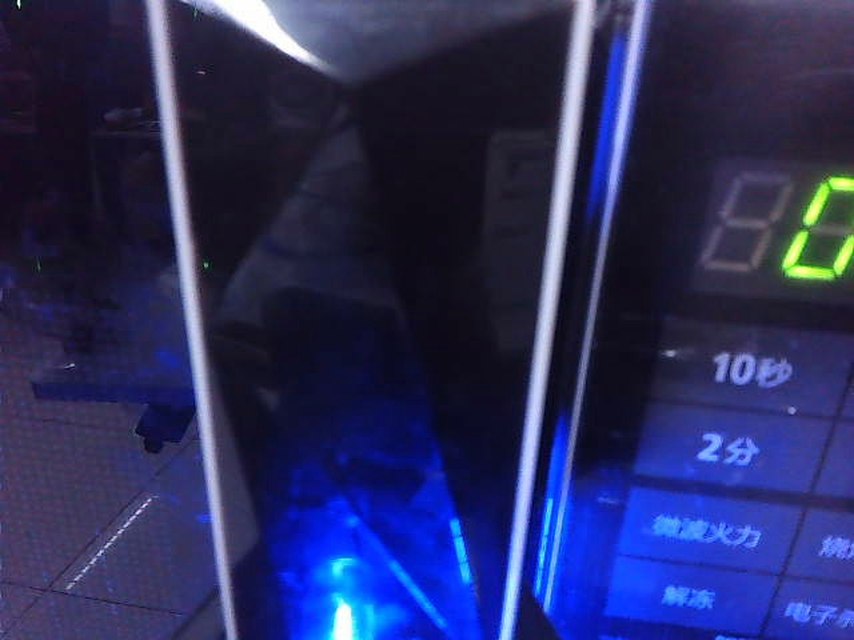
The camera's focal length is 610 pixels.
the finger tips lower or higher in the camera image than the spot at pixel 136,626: Higher
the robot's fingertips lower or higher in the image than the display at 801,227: Lower
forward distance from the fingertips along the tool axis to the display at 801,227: 1.7 centimeters
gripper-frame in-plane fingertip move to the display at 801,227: Right 5.9 centimeters / up 4.9 centimeters
